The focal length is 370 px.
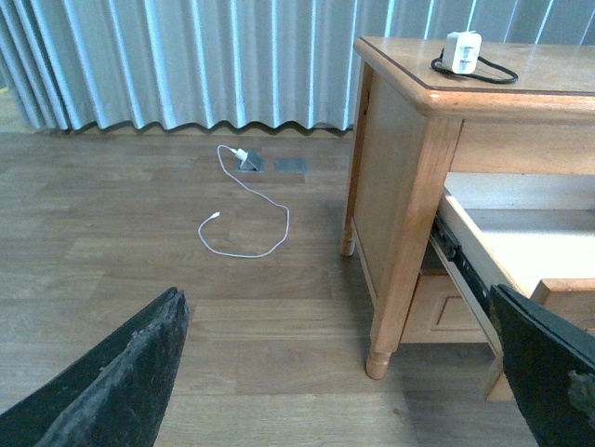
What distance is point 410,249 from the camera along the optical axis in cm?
48.1

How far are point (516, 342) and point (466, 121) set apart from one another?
350mm

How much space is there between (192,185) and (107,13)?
0.794 metres

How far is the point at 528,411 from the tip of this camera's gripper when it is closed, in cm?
5.1

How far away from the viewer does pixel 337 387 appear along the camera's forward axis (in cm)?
65.8

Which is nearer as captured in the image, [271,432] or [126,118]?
[271,432]

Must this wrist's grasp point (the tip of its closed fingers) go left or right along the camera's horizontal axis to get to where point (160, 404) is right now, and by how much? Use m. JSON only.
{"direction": "left", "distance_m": 0.042}

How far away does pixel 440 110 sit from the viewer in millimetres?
363

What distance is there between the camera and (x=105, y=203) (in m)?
1.188

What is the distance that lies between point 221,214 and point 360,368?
0.652 m

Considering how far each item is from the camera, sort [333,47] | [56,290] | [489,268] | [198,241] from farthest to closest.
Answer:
[333,47]
[198,241]
[56,290]
[489,268]

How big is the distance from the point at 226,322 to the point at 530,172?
24.11 inches

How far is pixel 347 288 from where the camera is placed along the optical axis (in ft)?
2.878

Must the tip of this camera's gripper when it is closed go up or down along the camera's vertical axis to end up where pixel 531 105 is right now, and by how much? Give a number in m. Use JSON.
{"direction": "up", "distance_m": 0.144}

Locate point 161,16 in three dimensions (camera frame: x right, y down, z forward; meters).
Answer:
(-0.542, -0.846, 1.465)

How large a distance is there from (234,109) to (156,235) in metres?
0.876

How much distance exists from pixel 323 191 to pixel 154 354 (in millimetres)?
1223

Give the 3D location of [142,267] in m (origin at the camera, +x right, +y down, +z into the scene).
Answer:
(-0.388, 0.097, 0.928)

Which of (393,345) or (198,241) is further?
(198,241)

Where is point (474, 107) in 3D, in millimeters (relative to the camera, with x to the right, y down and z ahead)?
(175, -120, 364)

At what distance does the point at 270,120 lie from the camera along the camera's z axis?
1761 mm

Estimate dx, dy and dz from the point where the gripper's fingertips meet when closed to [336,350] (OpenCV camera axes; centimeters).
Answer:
(6.7, 21.7, 62.5)

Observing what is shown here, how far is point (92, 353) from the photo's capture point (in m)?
0.072

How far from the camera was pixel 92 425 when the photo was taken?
0.219ft

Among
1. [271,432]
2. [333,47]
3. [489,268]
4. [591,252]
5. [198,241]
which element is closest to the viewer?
[489,268]

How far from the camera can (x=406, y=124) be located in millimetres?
449

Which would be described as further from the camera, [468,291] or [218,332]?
[218,332]
